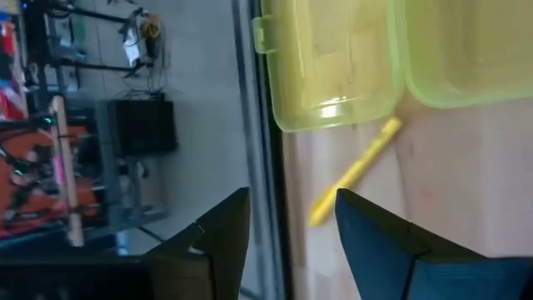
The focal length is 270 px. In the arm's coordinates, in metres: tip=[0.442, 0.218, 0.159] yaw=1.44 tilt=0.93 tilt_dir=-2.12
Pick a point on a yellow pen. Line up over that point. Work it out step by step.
Yellow pen: pixel (354, 170)
Where the gripper would land: (431, 175)
Offset right in the picture ≈ -0.061 m
Offset up in the picture ≈ 0.000 m
Picture right, in the arm's axes = (cos(yaw), sin(yaw)) = (cos(1.44), sin(1.44)) = (0.130, 0.991)
Picture up, in the arm's axes = (-sin(yaw), cos(yaw)) = (-0.991, 0.130)
Move = offset right × picture right + offset up × picture up = -0.061 × (0.130, 0.991) + 0.000 × (-0.991, 0.130) = (-0.008, -0.060) m
Goal = tip + move = (0.442, 0.218) + (-0.008, -0.060) = (0.434, 0.158) m
Length of the move = √((-0.008)² + (-0.060)²) = 0.061 m
Lined up to begin with (within 0.02 m)? 0.061 ≥ 0.02, so no
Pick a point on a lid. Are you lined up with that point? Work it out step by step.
Lid: pixel (333, 58)
Where the gripper would land: (431, 175)
Offset right in the picture ≈ -0.079 m
Offset up in the picture ≈ 0.104 m
Picture right, in the arm's axes = (cos(yaw), sin(yaw)) = (cos(1.44), sin(1.44)) = (0.130, 0.991)
Picture up, in the arm's axes = (-sin(yaw), cos(yaw)) = (-0.991, 0.130)
Move = offset right × picture right + offset up × picture up = -0.079 × (0.130, 0.991) + 0.104 × (-0.991, 0.130) = (-0.113, -0.065) m
Goal = tip + move = (0.442, 0.218) + (-0.113, -0.065) = (0.329, 0.153) m
Length of the move = √((-0.113)² + (-0.065)²) = 0.130 m
Lined up (within 0.02 m)? 0.130 ≥ 0.02, so no
